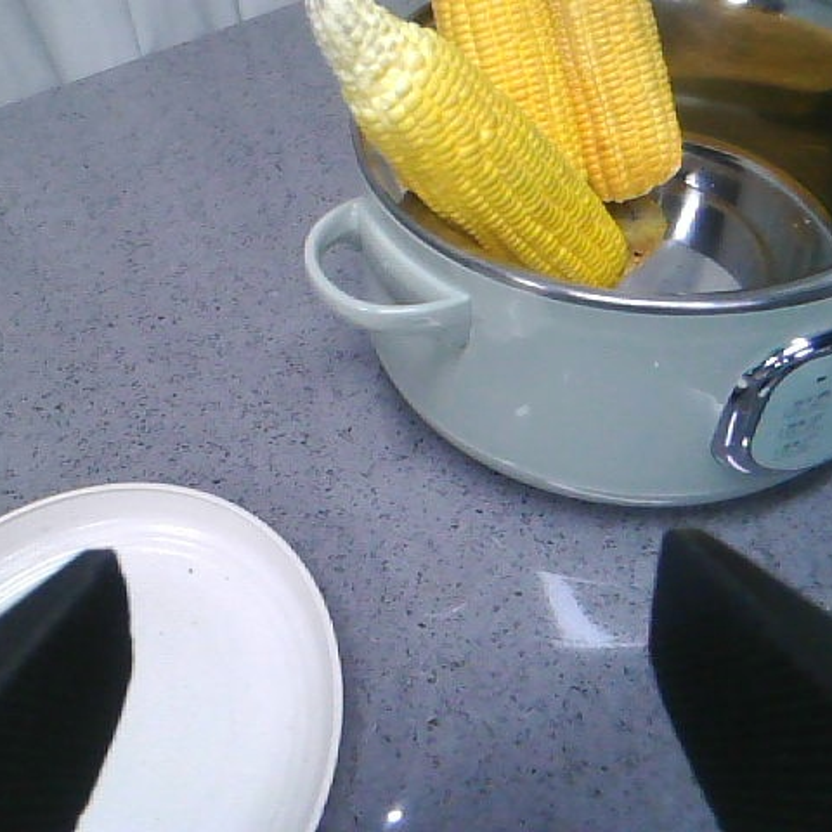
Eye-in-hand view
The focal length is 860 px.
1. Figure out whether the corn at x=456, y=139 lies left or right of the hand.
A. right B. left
A
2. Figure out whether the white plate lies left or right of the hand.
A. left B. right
A
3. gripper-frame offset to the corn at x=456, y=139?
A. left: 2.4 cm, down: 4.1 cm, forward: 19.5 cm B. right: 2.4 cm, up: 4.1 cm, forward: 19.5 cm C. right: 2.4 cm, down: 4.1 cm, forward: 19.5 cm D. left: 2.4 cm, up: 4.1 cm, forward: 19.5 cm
B
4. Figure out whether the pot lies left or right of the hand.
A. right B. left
A
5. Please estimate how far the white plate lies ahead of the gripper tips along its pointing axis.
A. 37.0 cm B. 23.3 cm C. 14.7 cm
C
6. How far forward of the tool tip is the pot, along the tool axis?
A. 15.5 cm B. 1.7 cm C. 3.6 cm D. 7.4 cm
A
